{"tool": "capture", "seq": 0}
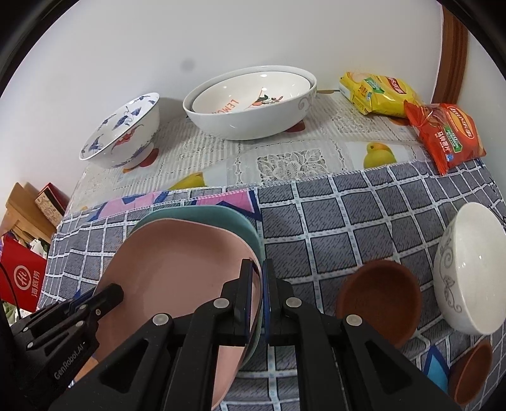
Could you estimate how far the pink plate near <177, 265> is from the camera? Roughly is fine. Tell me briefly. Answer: Around 16 cm.
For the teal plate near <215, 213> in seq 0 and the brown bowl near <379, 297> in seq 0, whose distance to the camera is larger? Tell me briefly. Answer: The teal plate is the more distant one.
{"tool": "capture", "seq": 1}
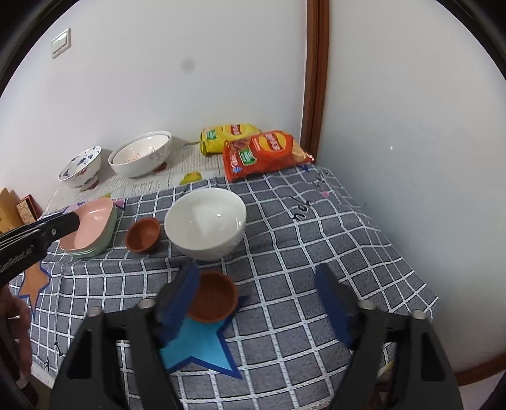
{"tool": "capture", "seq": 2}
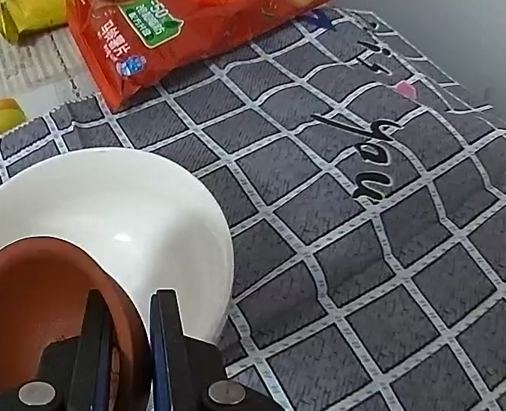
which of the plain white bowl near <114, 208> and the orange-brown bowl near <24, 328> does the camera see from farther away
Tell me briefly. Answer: The plain white bowl is the farther one.
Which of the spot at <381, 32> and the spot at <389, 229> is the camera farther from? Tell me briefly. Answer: The farther one is the spot at <381, 32>.
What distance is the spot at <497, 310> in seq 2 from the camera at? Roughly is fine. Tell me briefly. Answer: Roughly 21 cm from the viewpoint.
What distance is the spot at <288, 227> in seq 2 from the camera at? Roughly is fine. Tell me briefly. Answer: 23 cm from the camera.
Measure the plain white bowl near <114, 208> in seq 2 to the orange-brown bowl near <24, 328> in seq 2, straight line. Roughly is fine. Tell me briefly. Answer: Somewhere around 9 cm.
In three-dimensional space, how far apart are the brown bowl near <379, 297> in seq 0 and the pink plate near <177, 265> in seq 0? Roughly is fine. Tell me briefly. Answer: 17 cm or so.
